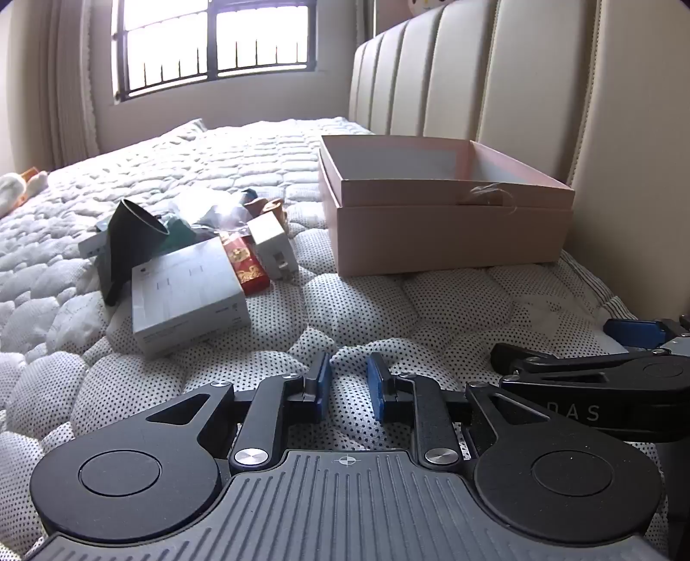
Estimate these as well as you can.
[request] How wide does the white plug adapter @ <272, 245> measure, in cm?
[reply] Approximately 2.4 cm.
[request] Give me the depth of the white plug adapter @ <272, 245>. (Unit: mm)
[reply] Around 214 mm.
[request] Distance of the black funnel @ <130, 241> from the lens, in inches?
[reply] Roughly 7.7 in.
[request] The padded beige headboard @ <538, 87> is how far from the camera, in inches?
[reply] Maybe 10.4 in.
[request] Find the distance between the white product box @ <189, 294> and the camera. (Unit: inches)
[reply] 6.8 in or so.
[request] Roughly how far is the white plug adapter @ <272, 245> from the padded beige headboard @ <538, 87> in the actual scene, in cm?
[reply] roughly 33.6 cm
